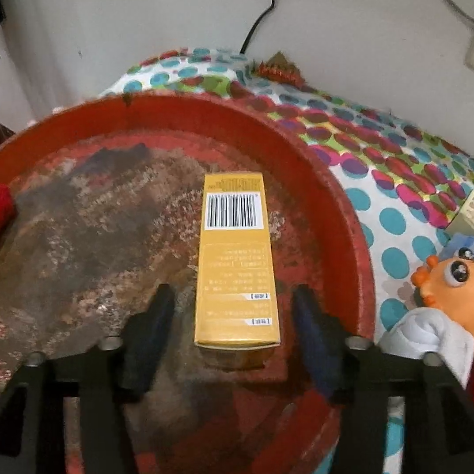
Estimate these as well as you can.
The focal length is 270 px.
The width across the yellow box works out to 2.9 centimetres.
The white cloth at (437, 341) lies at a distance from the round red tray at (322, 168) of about 11.9 centimetres.
